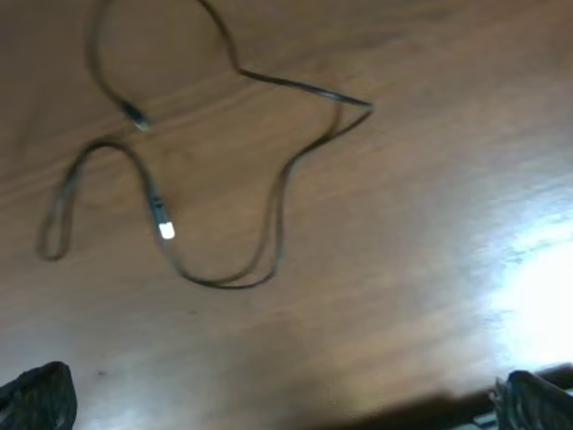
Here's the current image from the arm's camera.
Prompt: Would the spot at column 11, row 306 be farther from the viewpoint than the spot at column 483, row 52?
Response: yes

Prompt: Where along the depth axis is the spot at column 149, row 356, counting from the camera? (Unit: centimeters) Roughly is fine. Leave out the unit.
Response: 41

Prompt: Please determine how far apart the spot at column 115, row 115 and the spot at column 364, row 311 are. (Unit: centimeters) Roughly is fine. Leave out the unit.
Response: 27

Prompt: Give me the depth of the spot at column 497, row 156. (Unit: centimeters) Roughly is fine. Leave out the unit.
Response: 35

